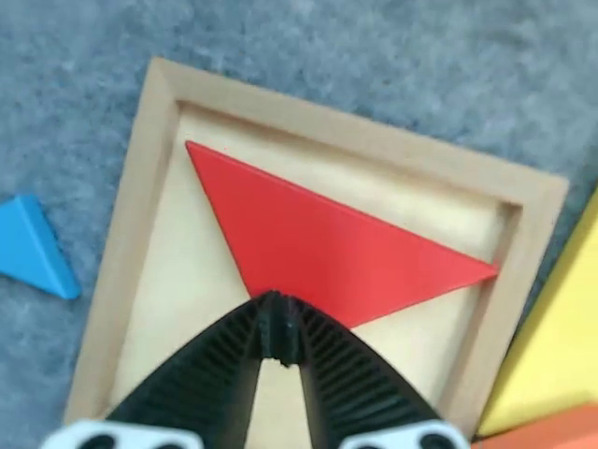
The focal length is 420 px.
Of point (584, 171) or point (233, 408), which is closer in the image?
point (233, 408)

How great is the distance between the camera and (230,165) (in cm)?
12.5

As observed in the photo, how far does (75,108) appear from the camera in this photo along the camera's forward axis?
13.5 cm

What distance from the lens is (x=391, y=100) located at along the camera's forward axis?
0.127m

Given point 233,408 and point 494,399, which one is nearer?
point 233,408

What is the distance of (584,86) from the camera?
0.122 m

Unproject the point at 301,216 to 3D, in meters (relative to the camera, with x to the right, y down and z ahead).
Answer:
(-0.003, -0.003, 0.127)

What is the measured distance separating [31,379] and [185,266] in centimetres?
7.3

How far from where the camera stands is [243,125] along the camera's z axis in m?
0.131

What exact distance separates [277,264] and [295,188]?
0.024 metres

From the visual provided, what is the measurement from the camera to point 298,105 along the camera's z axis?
12.4cm

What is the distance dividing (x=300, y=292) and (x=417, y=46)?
0.268 ft

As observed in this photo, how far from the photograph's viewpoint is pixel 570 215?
12.8 centimetres

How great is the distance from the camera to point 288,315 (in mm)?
112

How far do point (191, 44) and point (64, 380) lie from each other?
12.5 cm

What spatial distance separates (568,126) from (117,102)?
138mm

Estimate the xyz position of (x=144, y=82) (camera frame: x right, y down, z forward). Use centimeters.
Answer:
(-5.1, -4.4, 13.1)

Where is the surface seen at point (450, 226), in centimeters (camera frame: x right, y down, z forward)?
(4.3, 0.1, 13.0)

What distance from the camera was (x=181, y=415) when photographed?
0.264 feet

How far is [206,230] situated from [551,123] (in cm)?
11.1

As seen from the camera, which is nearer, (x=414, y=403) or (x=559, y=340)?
(x=414, y=403)
